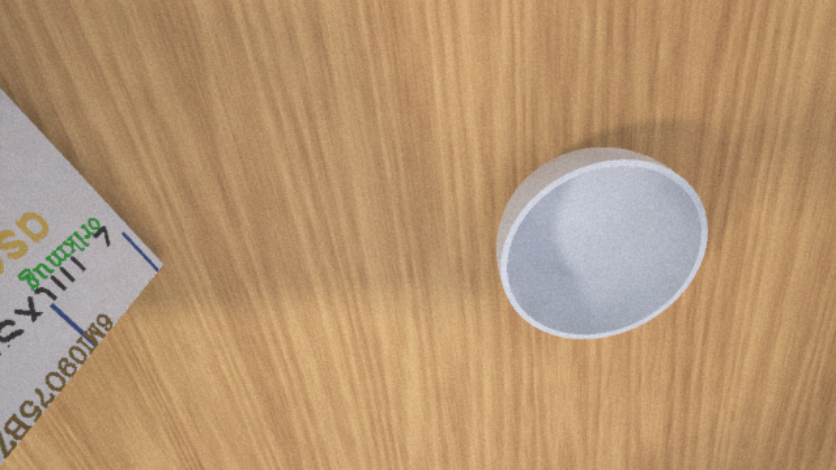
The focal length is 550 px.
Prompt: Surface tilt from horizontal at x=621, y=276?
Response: 63 degrees

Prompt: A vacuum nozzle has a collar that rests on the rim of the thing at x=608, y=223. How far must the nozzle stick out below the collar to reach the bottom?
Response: 32 mm

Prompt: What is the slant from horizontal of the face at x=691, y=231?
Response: 87 degrees

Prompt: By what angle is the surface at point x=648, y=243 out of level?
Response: 61 degrees

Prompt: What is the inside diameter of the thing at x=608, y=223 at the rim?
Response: 76 mm

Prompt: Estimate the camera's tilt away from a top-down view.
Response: 29 degrees

